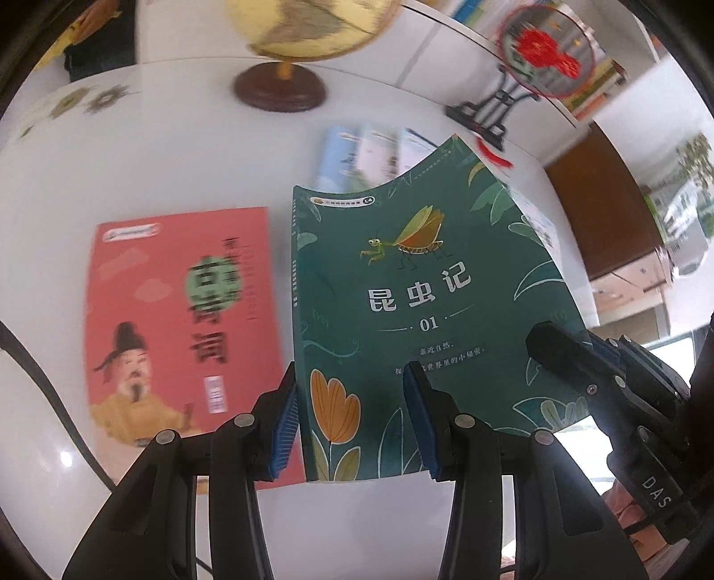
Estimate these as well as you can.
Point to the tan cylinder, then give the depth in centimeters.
No tan cylinder in view, so I can't say.

At which pixel can you see a green book, and how far away, in centimeters?
420,286, 16.0 cm

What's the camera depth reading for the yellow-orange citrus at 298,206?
I don't see any yellow-orange citrus in this image.

camera to the white table at 156,155 distance pls
Around 20.4 cm

